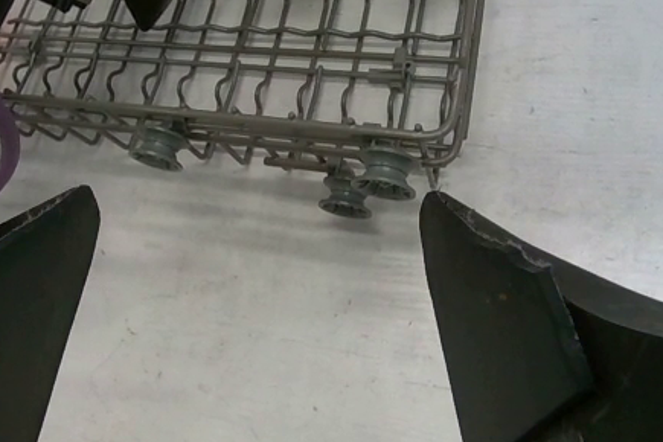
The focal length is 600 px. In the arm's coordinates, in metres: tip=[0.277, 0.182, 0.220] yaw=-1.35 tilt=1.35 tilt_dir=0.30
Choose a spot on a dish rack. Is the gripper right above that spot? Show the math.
Dish rack: at (328, 63)
Spot straight below the gripper: (392, 324)
Offset right in the picture ~ -0.029 m
Offset up in the picture ~ 0.165 m
Picture right, in the arm's axes = (cos(yaw), sin(yaw)) = (cos(-1.35), sin(-1.35)) = (0.219, -0.976)
Picture up, in the arm's axes = (-sin(yaw), cos(yaw)) = (0.976, 0.219)
Move = offset right * picture right + offset up * picture up = -0.029 * (0.219, -0.976) + 0.165 * (0.976, 0.219) = (0.155, 0.064) m
New position = tip + move = (0.277, 0.182) + (0.155, 0.064) = (0.432, 0.246) m
Length of the move = sqrt(0.155**2 + 0.064**2) = 0.168 m
Lined up (within 0.02 m)? 0.168 >= 0.02, so no
